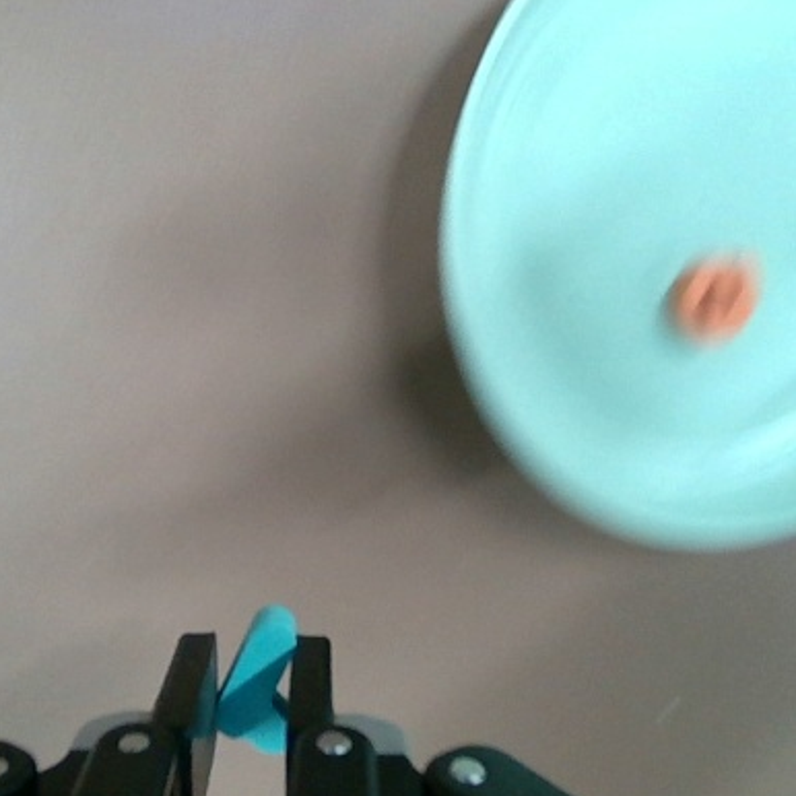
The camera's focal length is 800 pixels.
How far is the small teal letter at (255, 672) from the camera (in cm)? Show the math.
Actual size ≈ 2.4 cm
Edges: (247, 743), (264, 610)
Size in pixels = √((264 − 247)² + (743 − 610)²) = 134 px
Depth = focal length × actual size / size in pixels = 800 × 2.4 / 134 = 14.3 cm
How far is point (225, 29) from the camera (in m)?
0.221
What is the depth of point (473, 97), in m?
0.206
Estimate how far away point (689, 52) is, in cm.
23.7
